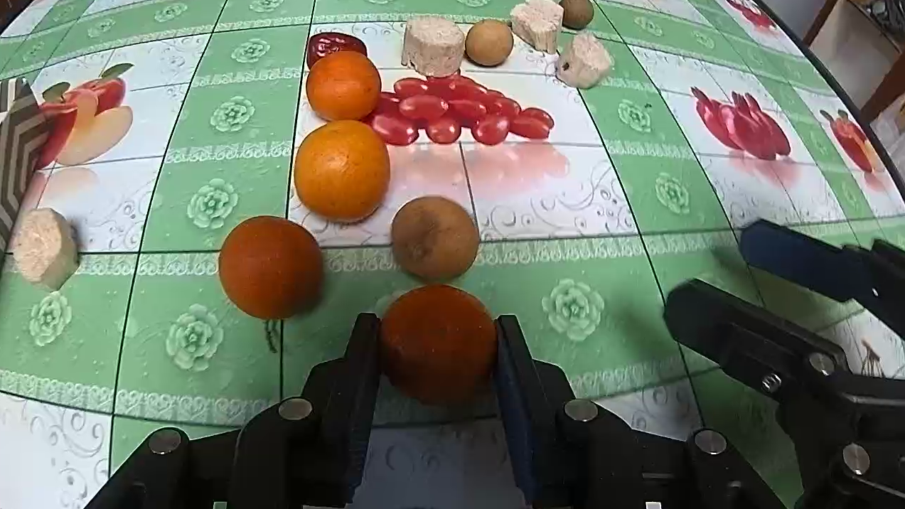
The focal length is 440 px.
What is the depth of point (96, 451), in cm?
9.3
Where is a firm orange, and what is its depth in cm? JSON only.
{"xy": [343, 86], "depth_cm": 16.2}
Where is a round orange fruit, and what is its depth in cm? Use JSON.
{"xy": [343, 159], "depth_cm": 13.2}
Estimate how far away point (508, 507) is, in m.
0.104
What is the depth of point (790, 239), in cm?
12.2
